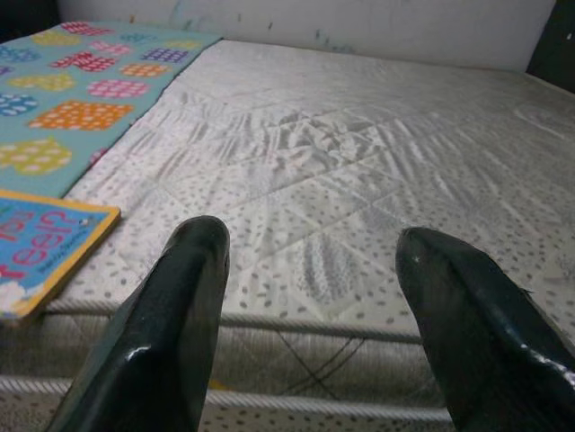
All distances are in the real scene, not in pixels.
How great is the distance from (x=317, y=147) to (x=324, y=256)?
0.294m

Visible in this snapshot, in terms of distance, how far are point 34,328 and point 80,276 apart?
5.6 cm

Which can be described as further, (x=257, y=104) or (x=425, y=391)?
(x=257, y=104)

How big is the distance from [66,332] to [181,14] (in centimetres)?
141.1

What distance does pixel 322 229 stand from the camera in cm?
43.7

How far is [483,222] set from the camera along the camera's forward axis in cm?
48.4

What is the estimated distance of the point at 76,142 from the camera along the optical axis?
0.559m

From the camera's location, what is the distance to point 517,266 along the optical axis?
16.28 inches

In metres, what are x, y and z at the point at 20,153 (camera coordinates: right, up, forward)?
(-0.387, 0.093, 0.514)

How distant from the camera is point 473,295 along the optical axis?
67mm

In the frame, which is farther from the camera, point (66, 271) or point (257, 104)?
point (257, 104)

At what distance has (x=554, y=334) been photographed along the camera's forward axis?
60 mm

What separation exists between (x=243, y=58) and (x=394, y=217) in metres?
0.902

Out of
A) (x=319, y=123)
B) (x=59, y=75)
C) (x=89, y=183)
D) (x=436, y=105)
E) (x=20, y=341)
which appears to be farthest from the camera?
(x=436, y=105)

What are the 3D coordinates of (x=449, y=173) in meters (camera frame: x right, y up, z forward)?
(0.265, 0.075, 0.604)

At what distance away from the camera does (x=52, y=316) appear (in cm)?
30.2

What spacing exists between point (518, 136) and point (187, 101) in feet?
2.440

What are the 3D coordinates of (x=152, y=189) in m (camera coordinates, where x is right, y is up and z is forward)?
(-0.182, 0.038, 0.474)

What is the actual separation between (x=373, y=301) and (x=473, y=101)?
919 mm

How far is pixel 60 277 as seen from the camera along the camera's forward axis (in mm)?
320

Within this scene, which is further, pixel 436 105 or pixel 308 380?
pixel 436 105

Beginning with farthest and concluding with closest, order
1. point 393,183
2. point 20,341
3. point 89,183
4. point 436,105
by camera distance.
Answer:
point 436,105
point 393,183
point 89,183
point 20,341

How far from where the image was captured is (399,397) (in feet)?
1.047
